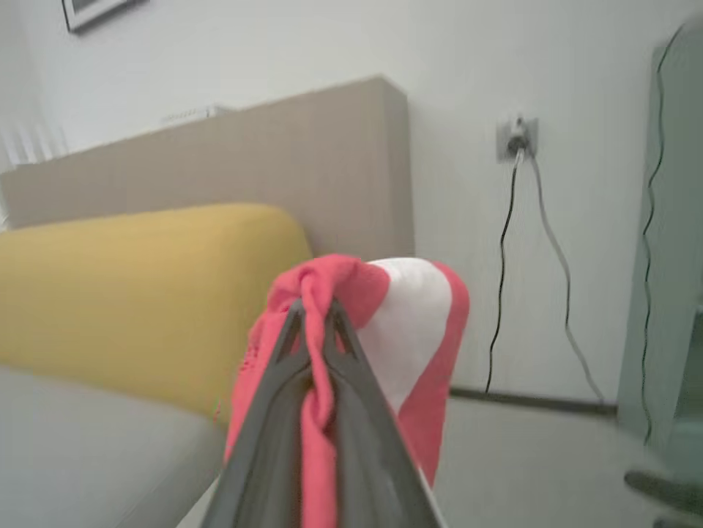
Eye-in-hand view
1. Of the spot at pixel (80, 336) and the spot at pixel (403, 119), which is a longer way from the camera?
spot at pixel (403, 119)
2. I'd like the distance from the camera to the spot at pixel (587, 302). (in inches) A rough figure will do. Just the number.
40
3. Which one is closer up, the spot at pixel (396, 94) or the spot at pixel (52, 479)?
spot at pixel (52, 479)
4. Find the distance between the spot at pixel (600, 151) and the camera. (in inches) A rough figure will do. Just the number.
36
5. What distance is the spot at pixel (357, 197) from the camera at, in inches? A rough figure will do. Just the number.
31
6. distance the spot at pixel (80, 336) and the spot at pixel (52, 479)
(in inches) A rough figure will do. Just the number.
15
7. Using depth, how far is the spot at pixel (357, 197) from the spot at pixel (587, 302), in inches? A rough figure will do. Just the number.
27
